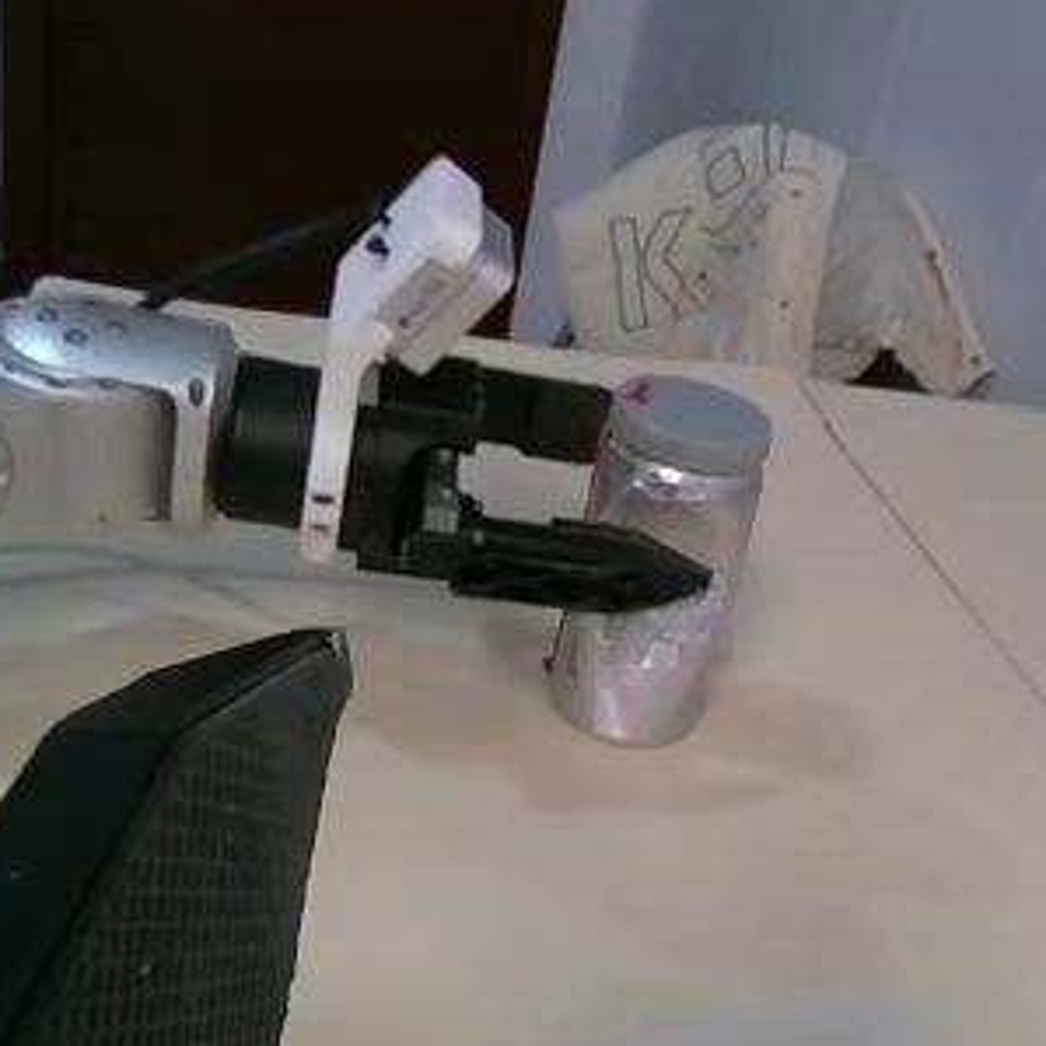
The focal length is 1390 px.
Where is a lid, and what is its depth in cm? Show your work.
Pixel: (680, 421)
Opposite edges: (613, 405), (773, 445)
Apparent size = sqrt((773 - 613)^2 + (445 - 405)^2) = 165 px
Physical size ≈ 5.0 cm
Depth = focal length * physical size / apparent size = 1390 * 5.0 / 165 = 42.1 cm
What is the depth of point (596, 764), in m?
0.438
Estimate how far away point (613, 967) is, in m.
0.368
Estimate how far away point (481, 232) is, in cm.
35.6
